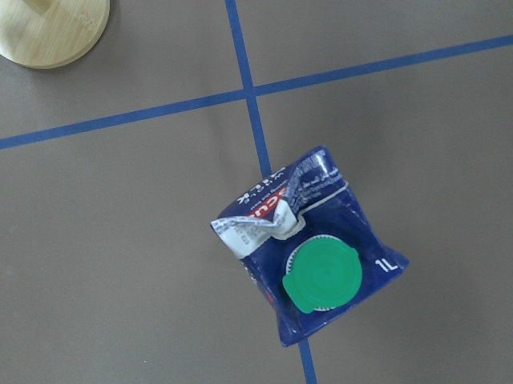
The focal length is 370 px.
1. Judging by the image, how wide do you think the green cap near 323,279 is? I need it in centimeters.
3.5 cm
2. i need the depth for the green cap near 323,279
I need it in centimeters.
16.3 cm
